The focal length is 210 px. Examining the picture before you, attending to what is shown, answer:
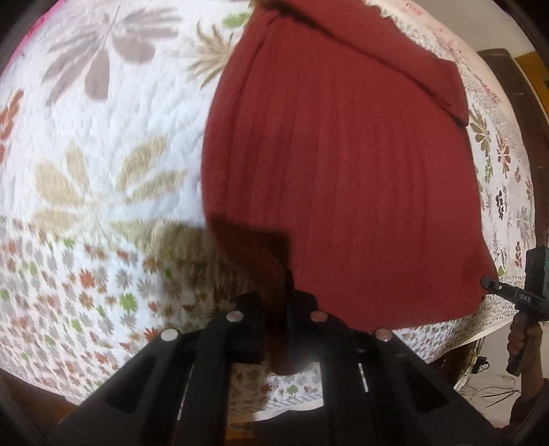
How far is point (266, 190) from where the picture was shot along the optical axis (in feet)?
0.553

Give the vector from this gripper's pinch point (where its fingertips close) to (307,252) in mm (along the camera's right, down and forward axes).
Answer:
(27, -13, 45)

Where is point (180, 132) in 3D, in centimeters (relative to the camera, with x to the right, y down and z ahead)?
(-7.3, -7.2, 14.0)

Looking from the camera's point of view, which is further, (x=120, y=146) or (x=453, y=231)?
(x=453, y=231)

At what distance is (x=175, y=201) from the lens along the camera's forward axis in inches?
5.41

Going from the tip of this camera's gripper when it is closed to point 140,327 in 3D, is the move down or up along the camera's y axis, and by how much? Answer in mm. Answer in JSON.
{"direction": "down", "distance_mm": 41}

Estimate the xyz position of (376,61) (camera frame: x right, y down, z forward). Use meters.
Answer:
(0.154, -0.252, 0.221)

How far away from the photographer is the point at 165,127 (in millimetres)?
137

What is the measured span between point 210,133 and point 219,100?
0.038 meters

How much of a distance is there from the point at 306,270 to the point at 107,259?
160mm

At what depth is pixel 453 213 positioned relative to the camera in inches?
9.79

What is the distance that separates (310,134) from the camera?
0.589ft

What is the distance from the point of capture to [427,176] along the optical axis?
0.744ft

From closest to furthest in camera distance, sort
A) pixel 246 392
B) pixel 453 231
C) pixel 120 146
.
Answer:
1. pixel 120 146
2. pixel 246 392
3. pixel 453 231

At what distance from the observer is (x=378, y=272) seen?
0.198m

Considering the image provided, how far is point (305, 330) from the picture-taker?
7.5cm

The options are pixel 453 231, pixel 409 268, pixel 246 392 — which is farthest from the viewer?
pixel 453 231

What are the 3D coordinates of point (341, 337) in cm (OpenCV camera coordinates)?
(2.4, 4.1, 6.7)

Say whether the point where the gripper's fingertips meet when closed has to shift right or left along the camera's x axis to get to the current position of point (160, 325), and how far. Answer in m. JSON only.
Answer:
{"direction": "left", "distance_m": 0.085}

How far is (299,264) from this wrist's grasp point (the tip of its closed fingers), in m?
0.047

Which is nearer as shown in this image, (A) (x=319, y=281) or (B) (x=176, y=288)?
(B) (x=176, y=288)

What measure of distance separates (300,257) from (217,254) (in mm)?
69

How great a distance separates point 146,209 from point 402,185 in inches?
9.96

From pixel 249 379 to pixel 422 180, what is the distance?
29.9 centimetres

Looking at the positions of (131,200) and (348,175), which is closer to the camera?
(131,200)

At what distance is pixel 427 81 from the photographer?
0.750 feet

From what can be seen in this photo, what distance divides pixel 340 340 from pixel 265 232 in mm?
111
